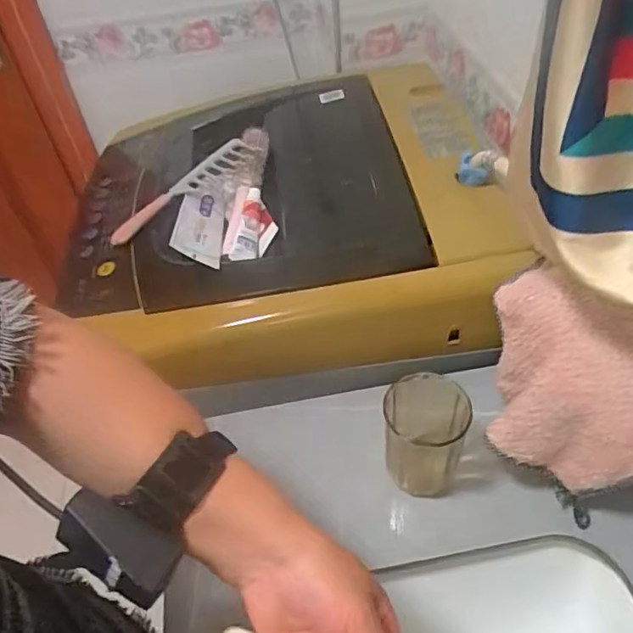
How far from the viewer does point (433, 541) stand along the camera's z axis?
1.554ft

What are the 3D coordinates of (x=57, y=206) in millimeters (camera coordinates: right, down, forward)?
(-547, -232, 1158)

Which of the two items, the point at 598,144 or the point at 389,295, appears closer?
the point at 598,144

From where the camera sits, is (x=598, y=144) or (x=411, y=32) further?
(x=411, y=32)

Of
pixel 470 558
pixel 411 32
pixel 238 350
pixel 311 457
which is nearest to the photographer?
pixel 470 558

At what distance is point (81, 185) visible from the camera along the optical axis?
1171 millimetres

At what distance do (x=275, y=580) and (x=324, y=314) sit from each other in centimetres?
30.3

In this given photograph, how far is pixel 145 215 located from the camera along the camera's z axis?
2.169 feet

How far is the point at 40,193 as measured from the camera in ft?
3.719

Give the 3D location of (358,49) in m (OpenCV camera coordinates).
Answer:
(0.071, -0.451, 0.926)

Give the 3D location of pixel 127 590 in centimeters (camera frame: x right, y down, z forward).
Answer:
(-10.0, 14.5, 29.2)

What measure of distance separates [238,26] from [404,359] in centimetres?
72.6

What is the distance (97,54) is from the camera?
98.6cm

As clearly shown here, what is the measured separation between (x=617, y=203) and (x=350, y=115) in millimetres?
545

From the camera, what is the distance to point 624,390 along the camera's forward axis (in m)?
0.387

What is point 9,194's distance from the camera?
1115mm

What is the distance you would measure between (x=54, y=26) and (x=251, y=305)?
0.763m

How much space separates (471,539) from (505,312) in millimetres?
201

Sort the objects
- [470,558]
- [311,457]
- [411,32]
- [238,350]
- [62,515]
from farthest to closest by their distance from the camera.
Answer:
[411,32] > [238,350] > [311,457] > [470,558] > [62,515]

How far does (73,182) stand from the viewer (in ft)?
3.815

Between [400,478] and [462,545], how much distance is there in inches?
3.20

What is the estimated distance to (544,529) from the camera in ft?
1.554
